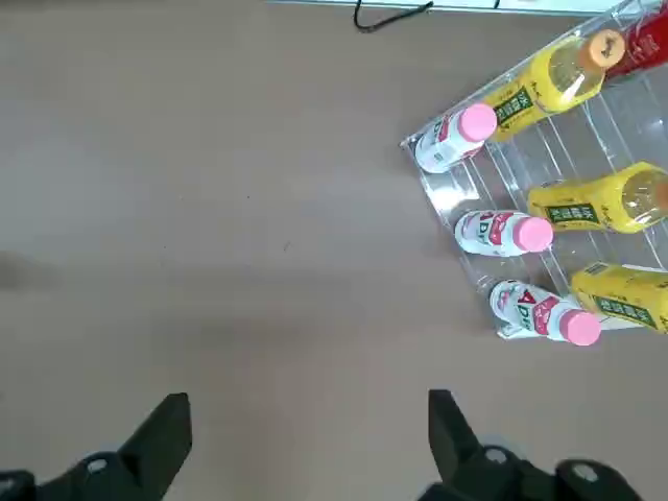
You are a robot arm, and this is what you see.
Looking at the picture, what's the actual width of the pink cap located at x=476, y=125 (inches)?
1.6 in wide.

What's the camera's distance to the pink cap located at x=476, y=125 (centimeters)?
43.7 cm or so.

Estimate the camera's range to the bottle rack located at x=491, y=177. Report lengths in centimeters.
Approximately 63.1 cm.

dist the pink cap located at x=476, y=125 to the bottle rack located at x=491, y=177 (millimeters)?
That's roughly 215 mm.

